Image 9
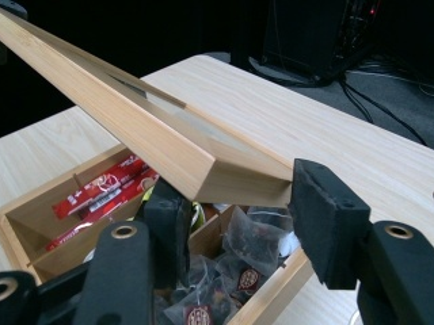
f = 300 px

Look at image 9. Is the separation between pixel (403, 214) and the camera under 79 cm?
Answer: yes
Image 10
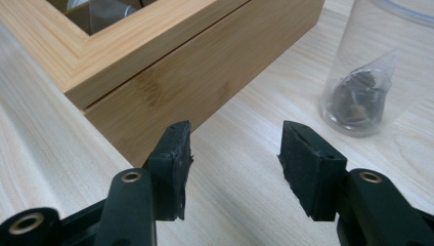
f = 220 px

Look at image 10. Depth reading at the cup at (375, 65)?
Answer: approximately 11 cm
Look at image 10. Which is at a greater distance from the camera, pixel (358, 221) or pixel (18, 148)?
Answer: pixel (18, 148)
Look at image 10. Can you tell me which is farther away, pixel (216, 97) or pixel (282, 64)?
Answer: pixel (282, 64)
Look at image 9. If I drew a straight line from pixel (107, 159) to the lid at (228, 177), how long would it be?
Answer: approximately 26 cm
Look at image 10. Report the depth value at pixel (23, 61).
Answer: approximately 23 cm
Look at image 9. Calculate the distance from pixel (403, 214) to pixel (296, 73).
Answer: approximately 165 cm
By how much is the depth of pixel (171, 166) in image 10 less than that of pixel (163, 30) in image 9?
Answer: 112 cm
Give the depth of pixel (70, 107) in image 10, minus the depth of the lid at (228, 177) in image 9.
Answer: 11 cm
